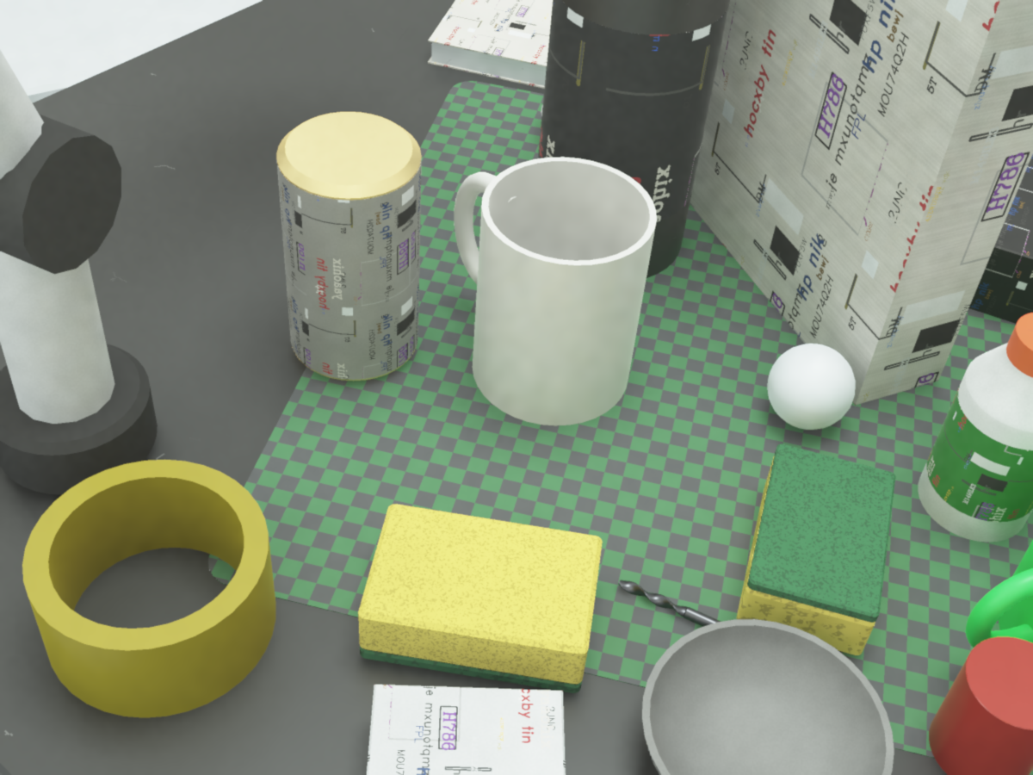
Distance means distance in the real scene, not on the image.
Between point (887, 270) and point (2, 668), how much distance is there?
17.01 inches

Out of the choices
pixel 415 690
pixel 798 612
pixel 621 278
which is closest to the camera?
pixel 415 690

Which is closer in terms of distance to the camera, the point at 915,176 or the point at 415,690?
the point at 415,690

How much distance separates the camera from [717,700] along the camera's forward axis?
1.775 ft

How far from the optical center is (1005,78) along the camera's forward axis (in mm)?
546

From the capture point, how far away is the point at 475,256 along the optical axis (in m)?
0.685

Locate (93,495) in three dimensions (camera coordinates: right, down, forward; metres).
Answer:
(-0.175, 0.045, 0.540)

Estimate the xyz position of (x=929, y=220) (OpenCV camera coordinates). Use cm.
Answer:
(18.7, -7.6, 59.2)

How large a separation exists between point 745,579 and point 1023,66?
0.247 meters

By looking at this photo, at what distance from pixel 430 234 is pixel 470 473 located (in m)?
0.182

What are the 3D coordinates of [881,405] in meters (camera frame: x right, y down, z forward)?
(0.189, 0.009, 0.677)

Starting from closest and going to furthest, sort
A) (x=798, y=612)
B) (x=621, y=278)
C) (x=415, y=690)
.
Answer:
1. (x=415, y=690)
2. (x=798, y=612)
3. (x=621, y=278)

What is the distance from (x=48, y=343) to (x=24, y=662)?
0.133 metres

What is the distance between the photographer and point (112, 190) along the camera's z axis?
52.7 cm

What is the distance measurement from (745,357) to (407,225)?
0.664 feet

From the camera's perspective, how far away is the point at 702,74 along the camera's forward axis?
653 millimetres

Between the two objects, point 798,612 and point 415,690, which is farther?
point 798,612

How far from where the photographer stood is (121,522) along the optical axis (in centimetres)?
56.1

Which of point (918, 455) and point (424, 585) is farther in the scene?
point (918, 455)

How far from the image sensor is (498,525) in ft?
1.849

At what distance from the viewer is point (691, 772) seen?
51.6 cm

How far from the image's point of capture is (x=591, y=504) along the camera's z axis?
0.617 m

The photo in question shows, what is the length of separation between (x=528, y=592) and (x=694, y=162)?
277 mm
